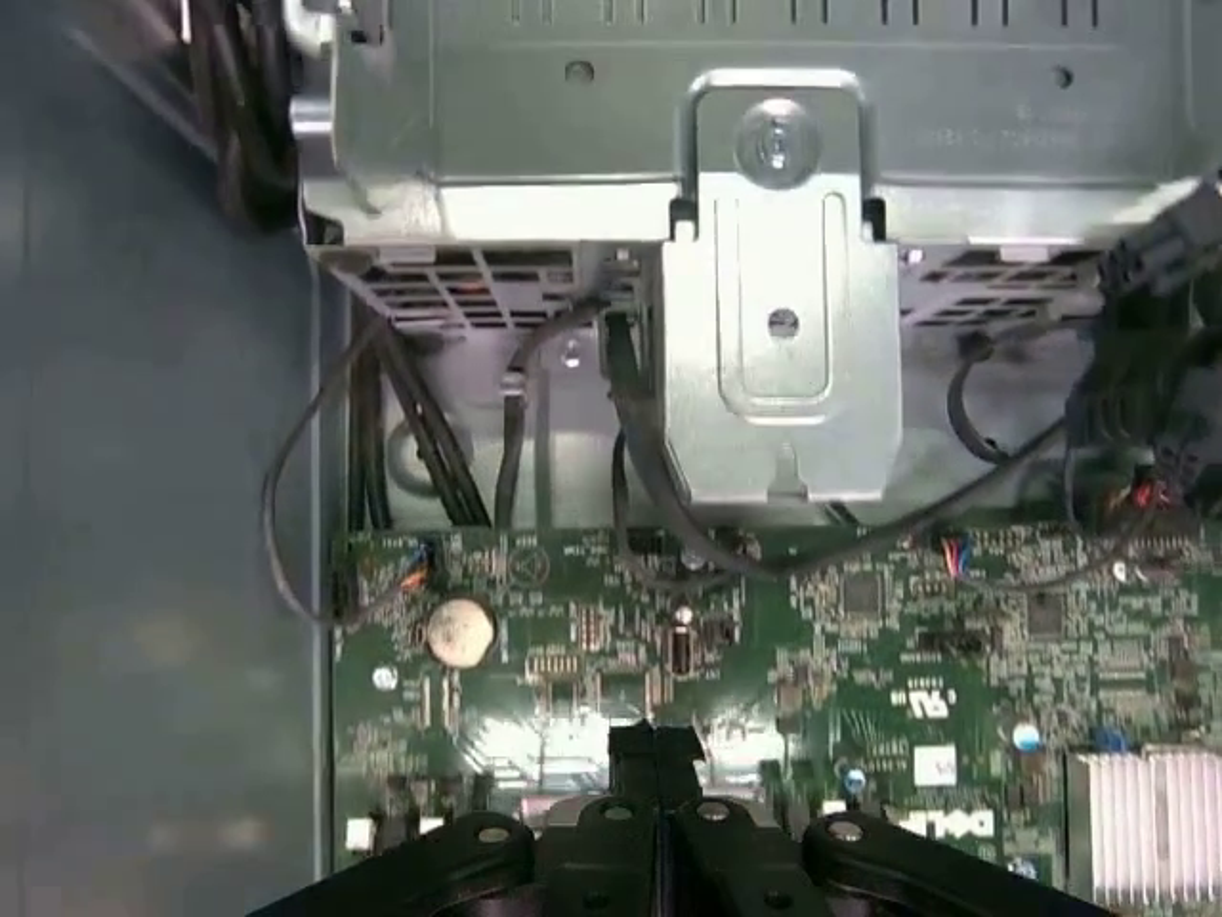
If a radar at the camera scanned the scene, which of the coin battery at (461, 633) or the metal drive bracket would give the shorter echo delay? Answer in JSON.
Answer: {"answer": "the metal drive bracket"}
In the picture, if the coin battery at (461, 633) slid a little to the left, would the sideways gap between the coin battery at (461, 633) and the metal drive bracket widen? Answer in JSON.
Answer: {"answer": "yes"}
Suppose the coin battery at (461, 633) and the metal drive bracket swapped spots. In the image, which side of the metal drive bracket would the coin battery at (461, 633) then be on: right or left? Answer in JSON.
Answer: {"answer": "right"}
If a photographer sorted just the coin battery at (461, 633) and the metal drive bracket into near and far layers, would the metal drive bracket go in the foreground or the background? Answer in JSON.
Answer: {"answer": "the foreground"}
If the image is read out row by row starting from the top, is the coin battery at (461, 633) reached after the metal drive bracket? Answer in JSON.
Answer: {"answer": "yes"}
